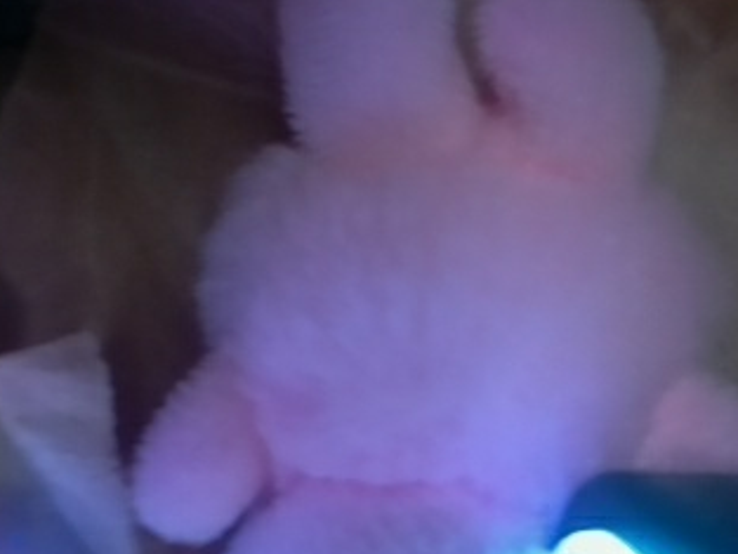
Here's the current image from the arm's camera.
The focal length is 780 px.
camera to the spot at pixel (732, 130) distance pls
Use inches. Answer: 4
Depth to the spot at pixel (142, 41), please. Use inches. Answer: 3
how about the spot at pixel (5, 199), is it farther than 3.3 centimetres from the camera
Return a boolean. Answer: true
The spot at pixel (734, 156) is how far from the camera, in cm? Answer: 10
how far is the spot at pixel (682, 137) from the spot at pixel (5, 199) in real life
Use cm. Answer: 8
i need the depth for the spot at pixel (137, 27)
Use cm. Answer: 7
